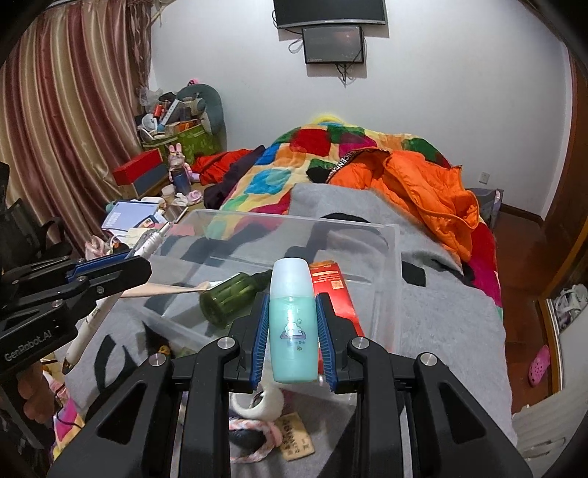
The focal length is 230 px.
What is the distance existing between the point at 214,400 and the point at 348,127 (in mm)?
959

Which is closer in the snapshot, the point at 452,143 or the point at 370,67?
the point at 370,67

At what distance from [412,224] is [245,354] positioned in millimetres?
413

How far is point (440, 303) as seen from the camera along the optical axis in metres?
0.209

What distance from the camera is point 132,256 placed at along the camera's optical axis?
0.125 meters

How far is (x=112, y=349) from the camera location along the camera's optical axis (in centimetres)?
19.9

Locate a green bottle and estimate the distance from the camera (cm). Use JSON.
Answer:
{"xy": [231, 294], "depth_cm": 21.3}

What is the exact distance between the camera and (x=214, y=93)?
1496 millimetres

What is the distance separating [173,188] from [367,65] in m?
1.466

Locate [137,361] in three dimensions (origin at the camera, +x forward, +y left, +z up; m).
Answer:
(0.189, 0.172, -0.134)

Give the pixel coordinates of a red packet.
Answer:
(331, 290)

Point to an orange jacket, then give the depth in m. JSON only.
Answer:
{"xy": [423, 184], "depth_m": 0.395}

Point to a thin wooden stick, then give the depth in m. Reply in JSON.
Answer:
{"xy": [165, 289], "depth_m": 0.200}

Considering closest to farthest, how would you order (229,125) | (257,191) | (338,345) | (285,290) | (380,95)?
(338,345) → (285,290) → (257,191) → (380,95) → (229,125)

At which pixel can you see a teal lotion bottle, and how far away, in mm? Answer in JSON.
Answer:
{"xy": [293, 331], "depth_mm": 104}

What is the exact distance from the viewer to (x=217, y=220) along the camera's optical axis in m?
0.287

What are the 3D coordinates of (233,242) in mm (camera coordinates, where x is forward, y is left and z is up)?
(302, 76, 2)

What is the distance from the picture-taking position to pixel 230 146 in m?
1.877

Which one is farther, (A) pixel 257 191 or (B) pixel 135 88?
(B) pixel 135 88

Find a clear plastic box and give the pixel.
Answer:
[294,221]

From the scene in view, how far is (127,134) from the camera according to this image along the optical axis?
4.492 ft

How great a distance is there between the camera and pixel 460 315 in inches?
7.63

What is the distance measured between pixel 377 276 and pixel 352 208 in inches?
6.37
